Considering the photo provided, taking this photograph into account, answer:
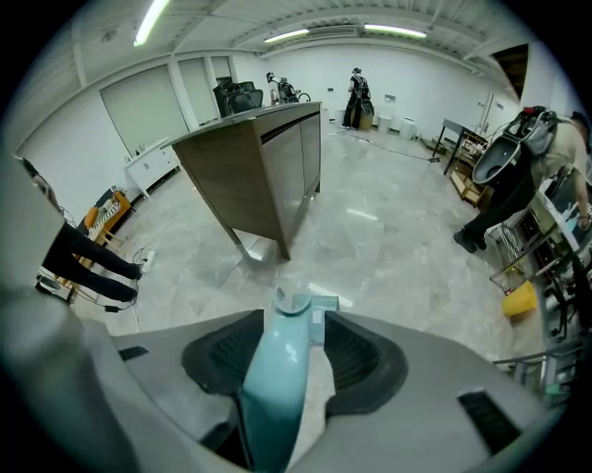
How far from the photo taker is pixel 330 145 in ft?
6.802

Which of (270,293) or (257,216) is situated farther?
(270,293)

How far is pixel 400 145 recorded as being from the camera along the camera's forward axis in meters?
2.158

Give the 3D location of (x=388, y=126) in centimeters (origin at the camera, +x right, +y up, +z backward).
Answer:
(248.2, 310.2, -265.1)

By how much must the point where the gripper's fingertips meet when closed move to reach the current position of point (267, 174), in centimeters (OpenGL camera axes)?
(-8.0, 27.2, -30.7)

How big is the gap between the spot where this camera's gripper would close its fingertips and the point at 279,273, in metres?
0.743

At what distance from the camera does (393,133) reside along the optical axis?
2799 mm

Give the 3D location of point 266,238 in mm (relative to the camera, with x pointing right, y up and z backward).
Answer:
(-206, 29, -1002)

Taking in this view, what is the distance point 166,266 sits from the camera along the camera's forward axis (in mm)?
935

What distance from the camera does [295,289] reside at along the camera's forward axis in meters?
0.769

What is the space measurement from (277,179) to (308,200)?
1.837ft

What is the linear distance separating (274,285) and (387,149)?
2888 mm

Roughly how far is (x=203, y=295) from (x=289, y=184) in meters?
0.854

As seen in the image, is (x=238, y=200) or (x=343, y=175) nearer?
(x=238, y=200)

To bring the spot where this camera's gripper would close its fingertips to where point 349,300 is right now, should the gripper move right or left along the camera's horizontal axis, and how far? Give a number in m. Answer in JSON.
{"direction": "right", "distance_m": 0.298}

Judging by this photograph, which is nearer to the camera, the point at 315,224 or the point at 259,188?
the point at 259,188

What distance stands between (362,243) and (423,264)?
1.512 feet

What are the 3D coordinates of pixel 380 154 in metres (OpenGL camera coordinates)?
(1.348, 1.396, -1.796)

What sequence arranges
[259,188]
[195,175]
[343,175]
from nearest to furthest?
[259,188] < [195,175] < [343,175]

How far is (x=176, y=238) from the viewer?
1.111m

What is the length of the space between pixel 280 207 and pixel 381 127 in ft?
14.249

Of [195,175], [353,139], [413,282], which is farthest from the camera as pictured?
[353,139]

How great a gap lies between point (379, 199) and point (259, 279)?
1227mm

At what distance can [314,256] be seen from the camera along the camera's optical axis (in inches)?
34.55

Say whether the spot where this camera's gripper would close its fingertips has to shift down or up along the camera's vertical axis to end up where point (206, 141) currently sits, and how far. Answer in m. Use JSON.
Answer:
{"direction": "up", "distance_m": 0.389}

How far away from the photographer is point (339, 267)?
2.685ft

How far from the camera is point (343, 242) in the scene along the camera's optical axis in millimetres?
918
